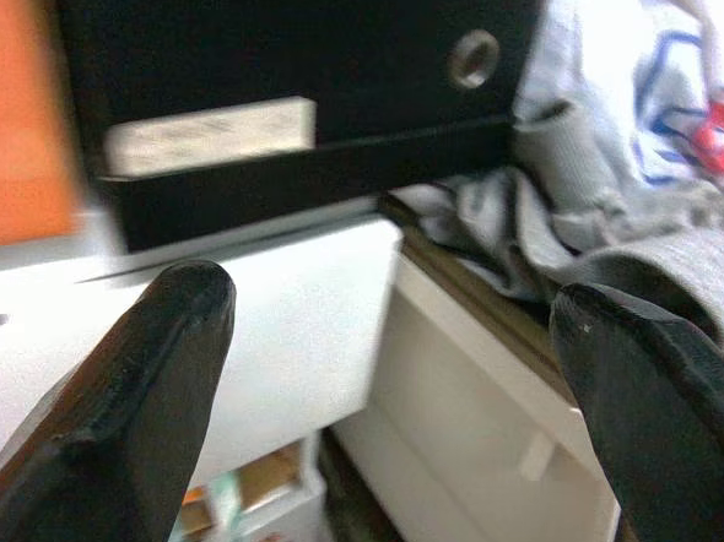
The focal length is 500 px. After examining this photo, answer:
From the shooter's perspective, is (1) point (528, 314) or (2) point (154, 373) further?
(1) point (528, 314)

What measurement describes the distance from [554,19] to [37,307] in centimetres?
31.2

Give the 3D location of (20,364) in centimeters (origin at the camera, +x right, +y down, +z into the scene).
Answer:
(-13.1, 3.6, 19.1)

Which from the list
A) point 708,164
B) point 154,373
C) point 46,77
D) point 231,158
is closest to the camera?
point 154,373

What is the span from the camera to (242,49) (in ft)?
0.54

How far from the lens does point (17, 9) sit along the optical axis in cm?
13.4

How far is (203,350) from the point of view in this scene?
0.08 m

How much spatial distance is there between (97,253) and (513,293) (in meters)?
0.18

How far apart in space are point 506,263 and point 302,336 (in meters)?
0.12

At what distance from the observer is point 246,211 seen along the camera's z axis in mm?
202

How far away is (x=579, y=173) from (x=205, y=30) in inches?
7.34

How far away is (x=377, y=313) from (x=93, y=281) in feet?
0.53

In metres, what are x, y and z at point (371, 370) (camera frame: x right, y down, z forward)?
(0.006, 0.070, 0.349)

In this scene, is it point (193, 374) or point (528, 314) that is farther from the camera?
point (528, 314)

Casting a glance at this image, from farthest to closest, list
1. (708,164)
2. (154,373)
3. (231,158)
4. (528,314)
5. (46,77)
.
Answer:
(708,164)
(528,314)
(231,158)
(46,77)
(154,373)

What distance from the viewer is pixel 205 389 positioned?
0.08 m

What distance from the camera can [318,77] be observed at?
0.19 metres

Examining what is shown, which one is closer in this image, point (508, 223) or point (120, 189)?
point (120, 189)

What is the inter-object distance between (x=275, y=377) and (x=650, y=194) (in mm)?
227

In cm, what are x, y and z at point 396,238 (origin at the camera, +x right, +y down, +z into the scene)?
(1.9, -1.8, 27.5)

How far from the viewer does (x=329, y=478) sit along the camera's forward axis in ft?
1.50

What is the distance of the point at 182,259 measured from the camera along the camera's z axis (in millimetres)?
225

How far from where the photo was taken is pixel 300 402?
0.32 metres
